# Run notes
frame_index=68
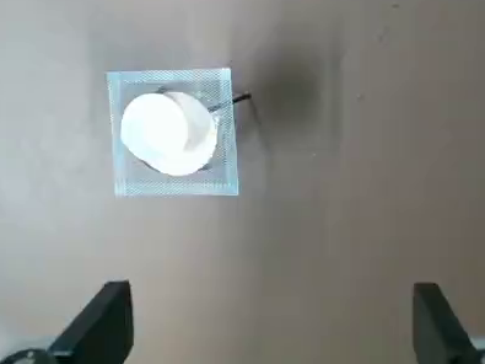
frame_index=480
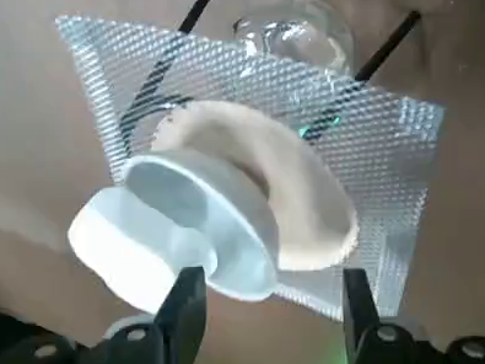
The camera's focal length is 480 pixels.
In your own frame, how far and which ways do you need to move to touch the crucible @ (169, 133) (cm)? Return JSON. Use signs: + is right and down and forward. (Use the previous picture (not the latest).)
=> {"right_cm": -12, "down_cm": -1, "forward_cm": 30}
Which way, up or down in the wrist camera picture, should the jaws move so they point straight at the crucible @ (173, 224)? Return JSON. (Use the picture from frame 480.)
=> {"answer": "up"}
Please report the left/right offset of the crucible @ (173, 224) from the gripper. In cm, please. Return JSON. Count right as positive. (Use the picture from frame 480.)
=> {"right_cm": -3}
